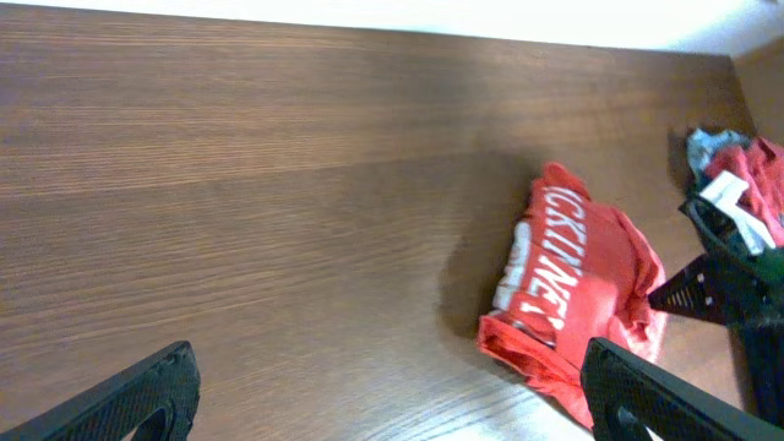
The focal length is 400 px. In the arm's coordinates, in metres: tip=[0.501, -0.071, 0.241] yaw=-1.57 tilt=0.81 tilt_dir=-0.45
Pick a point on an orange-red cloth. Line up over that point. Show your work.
Orange-red cloth: pixel (583, 268)
Where the gripper would land: (260, 335)
Error right in the image ≈ 0.311 m
Error up in the image ≈ 0.067 m
Image right, in the arm's axes = (cos(yaw), sin(yaw)) = (cos(-1.57), sin(-1.57)) = (0.001, -1.000)
Image up, in the arm's axes = (-sin(yaw), cos(yaw)) = (1.000, 0.001)
Move = error right × image right + error up × image up = 0.311 × (0.001, -1.000) + 0.067 × (1.000, 0.001) = (0.067, -0.311) m
Goal = tip + move = (0.501, -0.071) + (0.067, -0.311) = (0.568, -0.382) m
Length of the move = √(0.067² + (-0.311)²) = 0.318 m
Lined up to begin with (within 0.02 m)? 0.318 ≥ 0.02, so no
